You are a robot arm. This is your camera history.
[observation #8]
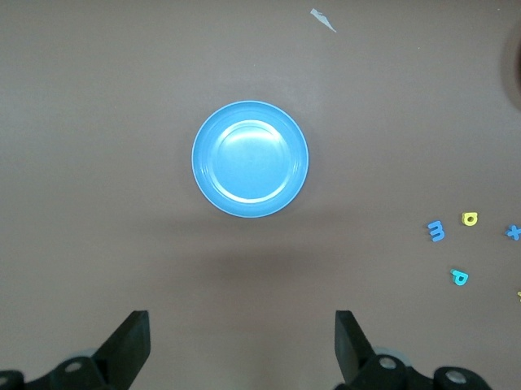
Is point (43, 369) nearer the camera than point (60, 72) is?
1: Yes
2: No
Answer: 2
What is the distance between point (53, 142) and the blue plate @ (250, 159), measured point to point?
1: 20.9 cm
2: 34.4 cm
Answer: 2
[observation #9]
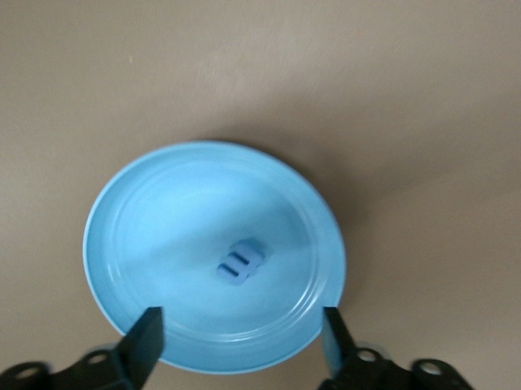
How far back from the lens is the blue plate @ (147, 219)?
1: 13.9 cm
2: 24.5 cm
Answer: 2
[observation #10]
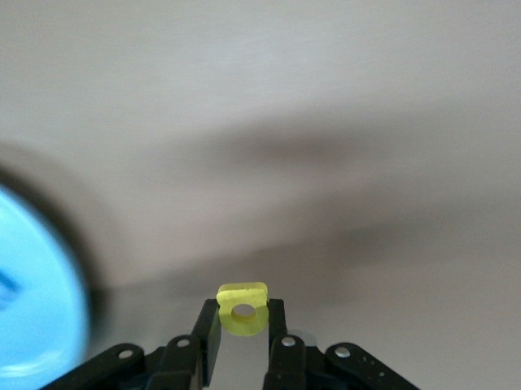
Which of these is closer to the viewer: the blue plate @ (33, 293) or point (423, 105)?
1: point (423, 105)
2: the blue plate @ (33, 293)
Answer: 1
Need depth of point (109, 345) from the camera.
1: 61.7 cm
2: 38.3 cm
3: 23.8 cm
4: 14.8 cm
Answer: 3
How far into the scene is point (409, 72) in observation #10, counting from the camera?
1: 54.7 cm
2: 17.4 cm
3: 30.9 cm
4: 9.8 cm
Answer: 2
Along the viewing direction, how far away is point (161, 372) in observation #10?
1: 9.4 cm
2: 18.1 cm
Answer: 1
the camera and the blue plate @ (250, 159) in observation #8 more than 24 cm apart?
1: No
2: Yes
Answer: 2
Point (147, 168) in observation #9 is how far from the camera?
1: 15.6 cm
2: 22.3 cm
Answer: 2
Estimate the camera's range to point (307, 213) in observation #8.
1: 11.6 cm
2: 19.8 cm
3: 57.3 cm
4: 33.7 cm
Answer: 3
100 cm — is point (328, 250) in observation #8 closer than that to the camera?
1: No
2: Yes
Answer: 2
